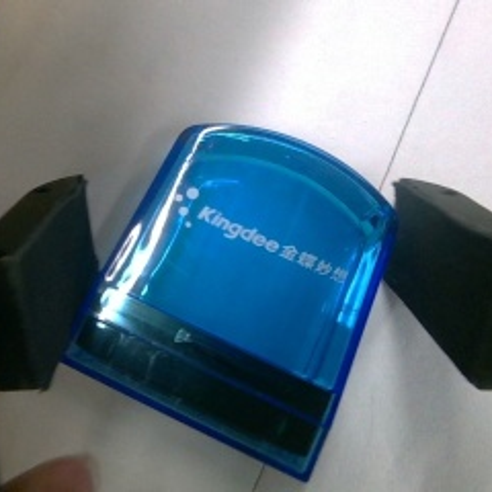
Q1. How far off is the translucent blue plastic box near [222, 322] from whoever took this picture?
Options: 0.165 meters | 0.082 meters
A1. 0.082 meters

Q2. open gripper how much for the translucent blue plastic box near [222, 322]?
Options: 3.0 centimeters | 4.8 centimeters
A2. 4.8 centimeters

